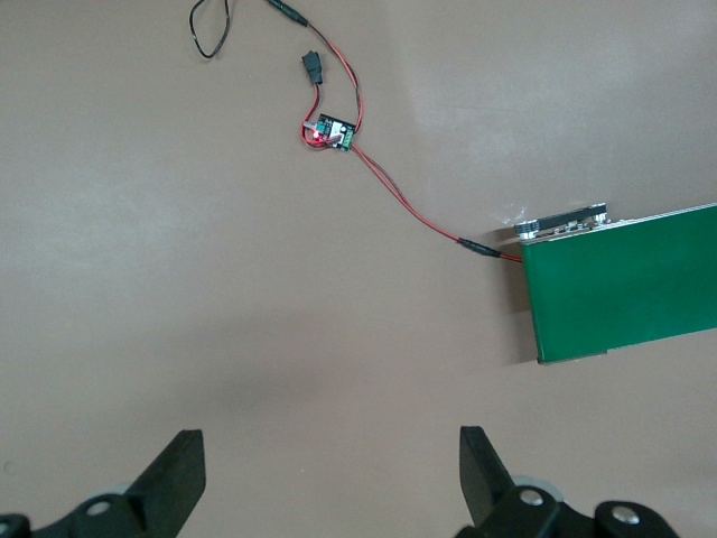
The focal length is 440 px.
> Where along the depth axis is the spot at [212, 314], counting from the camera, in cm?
The depth is 60.7 cm.
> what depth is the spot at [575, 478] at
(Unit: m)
Around 0.630 m.
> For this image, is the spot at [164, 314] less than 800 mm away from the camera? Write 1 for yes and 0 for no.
1
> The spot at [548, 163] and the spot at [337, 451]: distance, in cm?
I get 49.6 cm.
